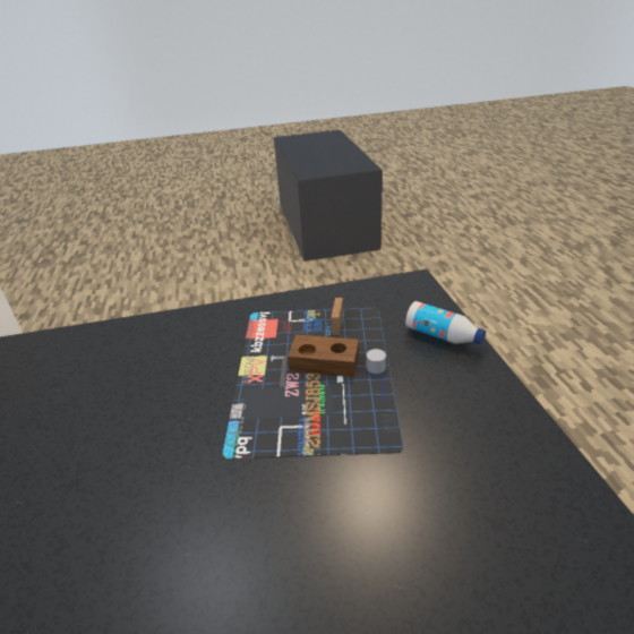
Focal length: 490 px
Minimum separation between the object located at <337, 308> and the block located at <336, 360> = 2.2 in
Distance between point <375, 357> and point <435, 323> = 5.8 in
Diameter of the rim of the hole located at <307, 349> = 1.3 in
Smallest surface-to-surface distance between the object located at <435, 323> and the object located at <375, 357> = 4.3 in
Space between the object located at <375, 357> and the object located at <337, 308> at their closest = 4.1 in
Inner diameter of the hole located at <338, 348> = 1.2 in
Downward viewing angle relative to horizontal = 35 degrees
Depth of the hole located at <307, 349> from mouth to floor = 0.6 in
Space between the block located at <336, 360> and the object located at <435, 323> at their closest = 4.7 in
